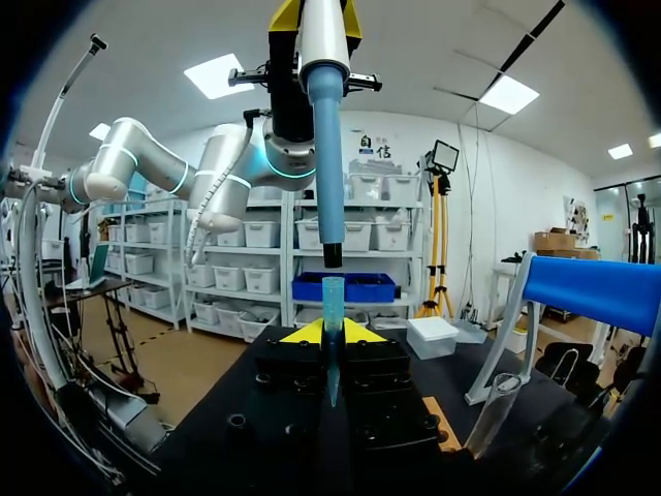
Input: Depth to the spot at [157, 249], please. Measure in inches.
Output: 93.7 inches.
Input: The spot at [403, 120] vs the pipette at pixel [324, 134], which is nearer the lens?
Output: The pipette at pixel [324, 134].
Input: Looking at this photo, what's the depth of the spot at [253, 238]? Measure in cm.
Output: 186.6 centimeters.
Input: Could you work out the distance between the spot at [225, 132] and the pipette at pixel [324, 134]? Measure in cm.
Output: 30.5 centimeters.
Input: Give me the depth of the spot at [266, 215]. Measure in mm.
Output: 2263 millimeters.
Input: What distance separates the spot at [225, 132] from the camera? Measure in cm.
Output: 29.5 centimeters.
